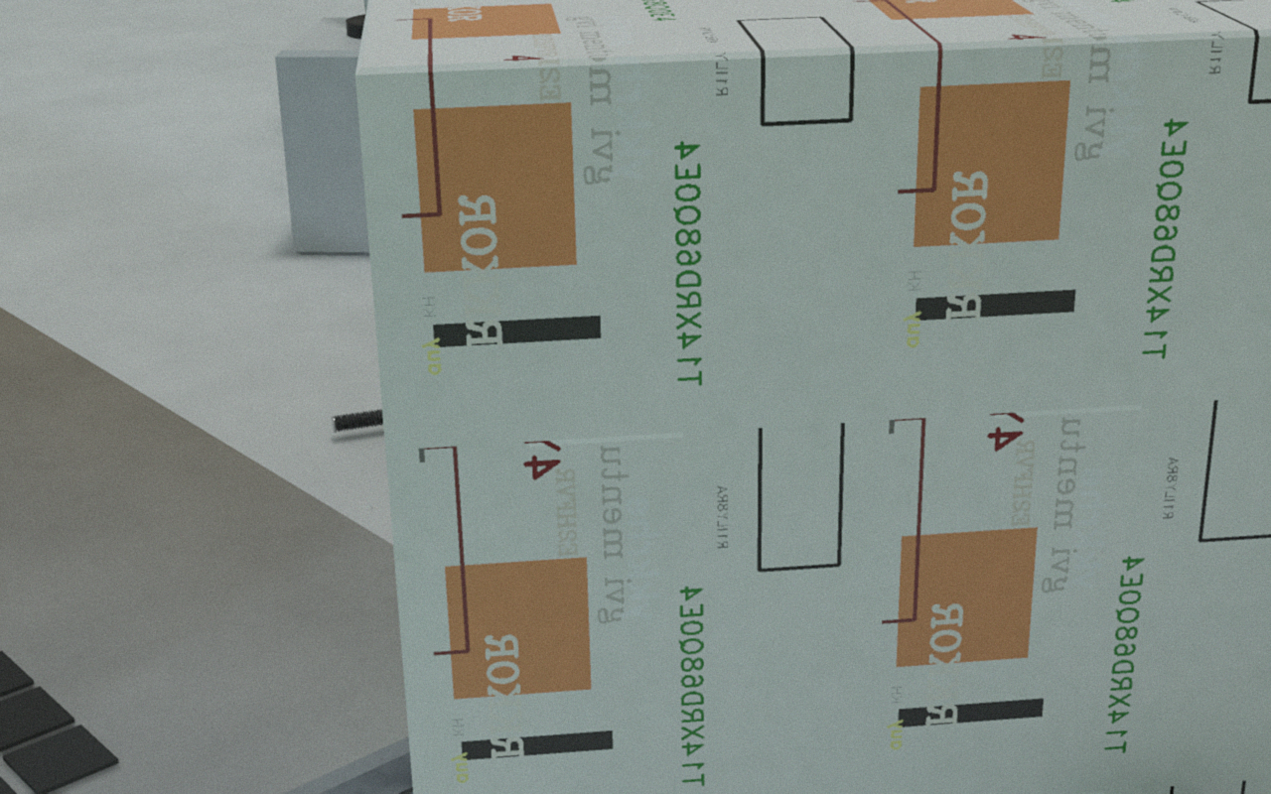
1. From the camera's point of view, is the point at (x=939, y=580) or the point at (x=279, y=399) farther away?
point at (x=279, y=399)
2. What's the camera-distance offset of the point at (x=382, y=518) beyond the point at (x=1230, y=665), in cm? Number only.
17.8
3. Distance of the point at (x=822, y=164) from the lens, in cm? Number only.
24.8
4. What's the z-distance of the point at (x=725, y=698) from the camera, in cm? Number only.
27.9
5. What's the distance to the point at (x=668, y=19) from the camera position, in cm? Number only.
26.2
6. How far off is the point at (x=725, y=698) from the point at (x=382, y=518), in cm? Number only.
20.1
7. Any idea how far the point at (x=668, y=19) is from the point at (x=822, y=164), in cm? Number only.
3.4
8. What distance separates the point at (x=939, y=580) from the point at (x=279, y=399), in cm? Number only.
30.5
